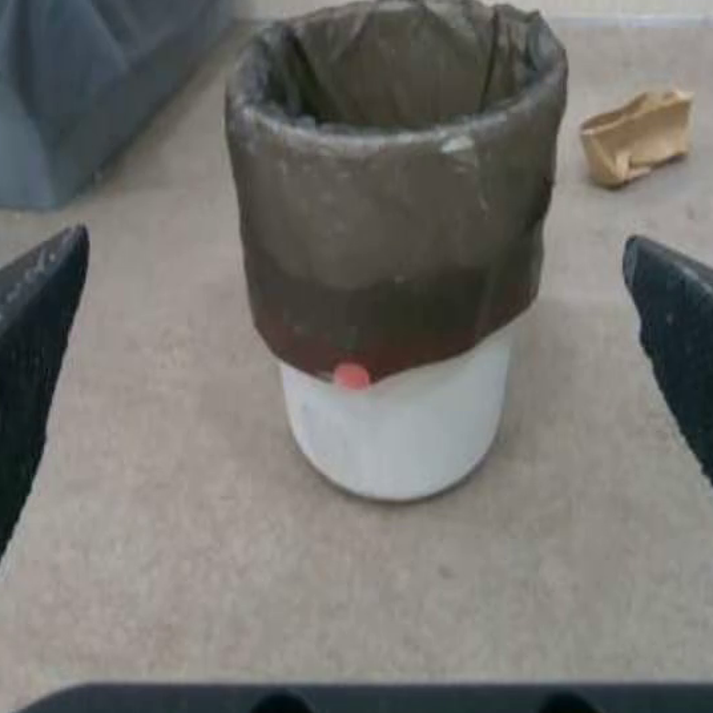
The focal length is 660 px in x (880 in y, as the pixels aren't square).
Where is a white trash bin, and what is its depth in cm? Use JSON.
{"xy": [397, 439], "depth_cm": 49.6}
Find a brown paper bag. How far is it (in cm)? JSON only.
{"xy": [640, 136], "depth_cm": 88.9}
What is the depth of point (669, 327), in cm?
10.7
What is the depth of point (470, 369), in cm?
47.8
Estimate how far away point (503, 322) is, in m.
0.474
